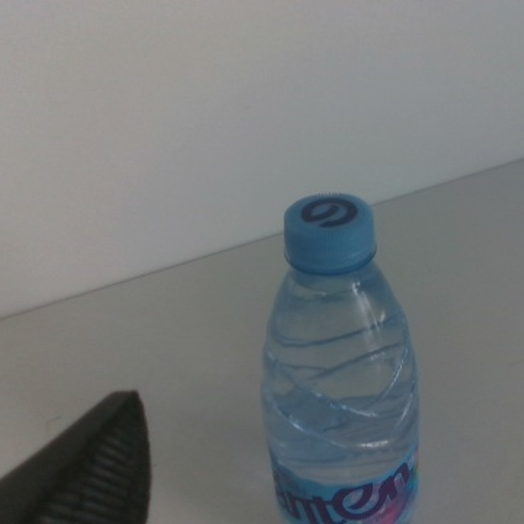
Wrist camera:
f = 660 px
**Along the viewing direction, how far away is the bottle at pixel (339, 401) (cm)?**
24.5 cm

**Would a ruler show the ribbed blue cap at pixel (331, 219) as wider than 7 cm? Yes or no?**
No

